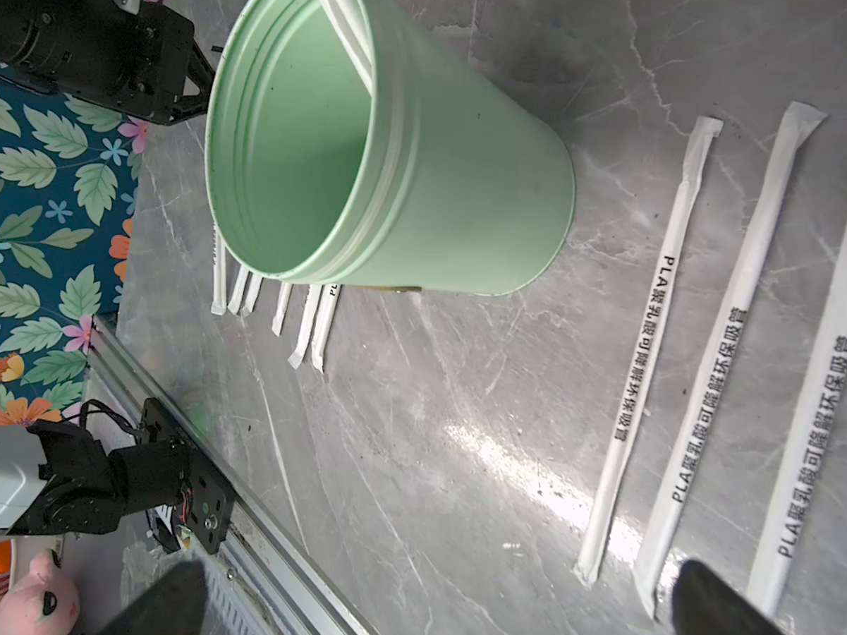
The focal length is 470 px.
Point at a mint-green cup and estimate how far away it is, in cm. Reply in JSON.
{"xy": [419, 185], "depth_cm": 16.4}
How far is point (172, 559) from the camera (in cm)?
53.9
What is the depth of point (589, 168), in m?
0.260
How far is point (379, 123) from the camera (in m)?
0.145
